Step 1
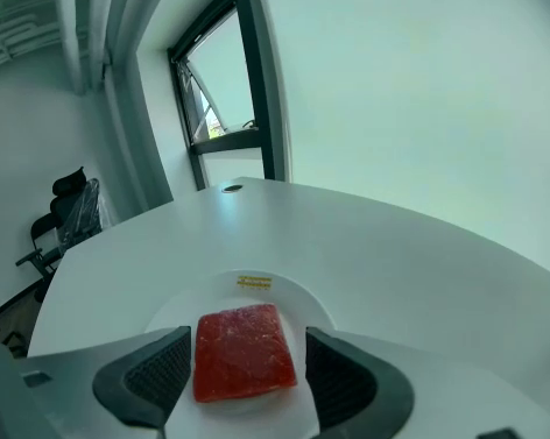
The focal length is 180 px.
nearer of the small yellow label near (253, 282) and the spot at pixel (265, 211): the small yellow label near (253, 282)
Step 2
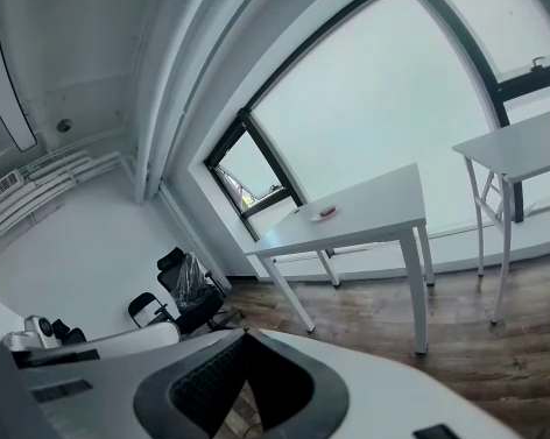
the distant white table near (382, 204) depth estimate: 0.623 m
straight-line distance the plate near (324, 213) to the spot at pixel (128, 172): 2.640 m
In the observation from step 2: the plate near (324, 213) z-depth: 0.848 m
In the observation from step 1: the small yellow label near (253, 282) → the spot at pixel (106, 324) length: 0.170 m
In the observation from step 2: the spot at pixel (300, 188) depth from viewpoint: 1.688 m
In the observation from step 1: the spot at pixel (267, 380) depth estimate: 0.077 m
